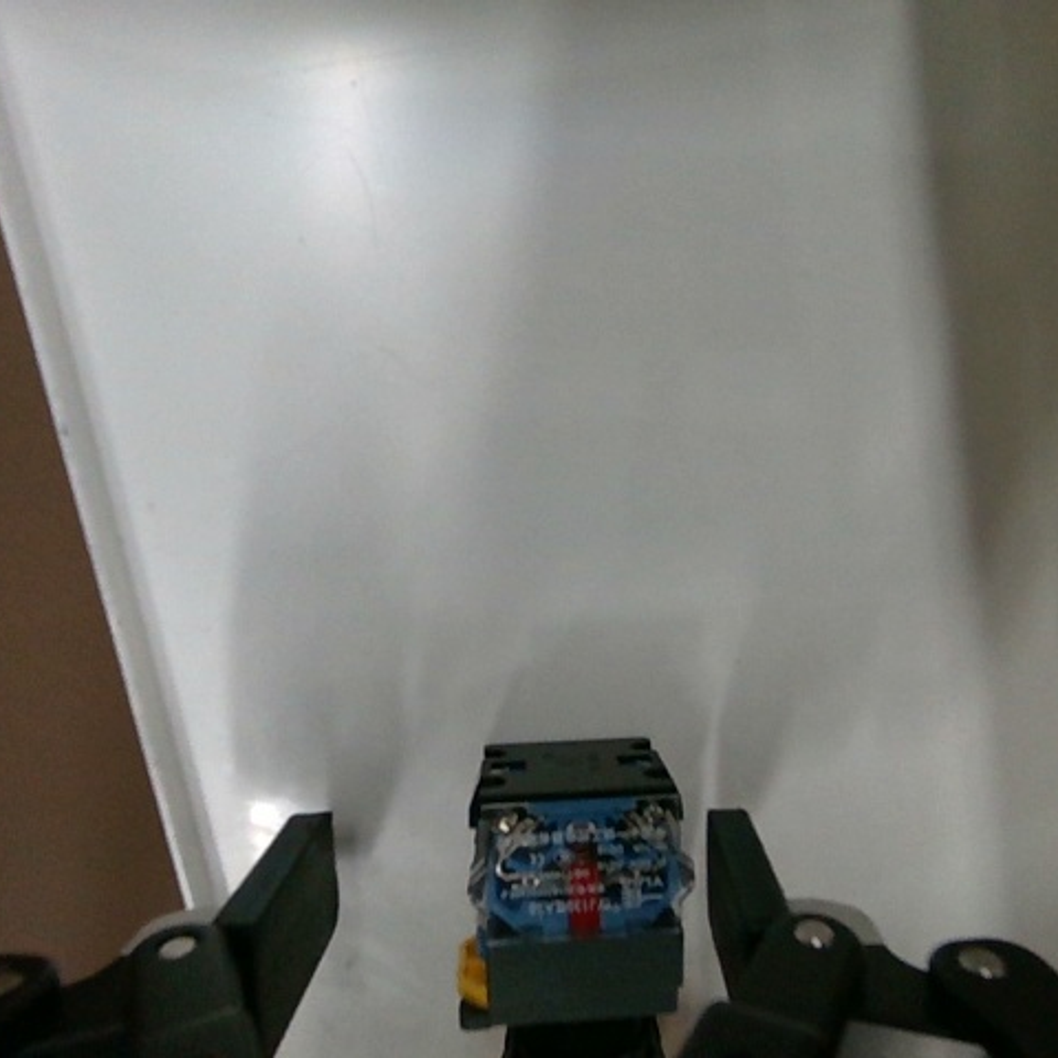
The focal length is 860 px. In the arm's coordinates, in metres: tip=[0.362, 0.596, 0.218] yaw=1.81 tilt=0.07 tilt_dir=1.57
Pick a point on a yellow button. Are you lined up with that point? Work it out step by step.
Yellow button: pixel (472, 975)
Spot straight below the gripper: (519, 842)
Error right in the image ≈ -0.008 m
Error up in the image ≈ -0.007 m
Image right, in the arm's axes = (cos(yaw), sin(yaw)) = (cos(1.81), sin(1.81)) = (-0.237, 0.972)
Image up, in the arm's axes = (-sin(yaw), cos(yaw)) = (-0.972, -0.237)
Move = error right × image right + error up × image up = -0.008 × (-0.237, 0.972) + (-0.007) × (-0.972, -0.237) = (0.009, -0.006) m
Goal = tip + move = (0.362, 0.596) + (0.009, -0.006) = (0.371, 0.590) m
Length of the move = √(0.009² + (-0.006)²) = 0.011 m
Lined up (within 0.02 m)? 0.011 < 0.02, so yes
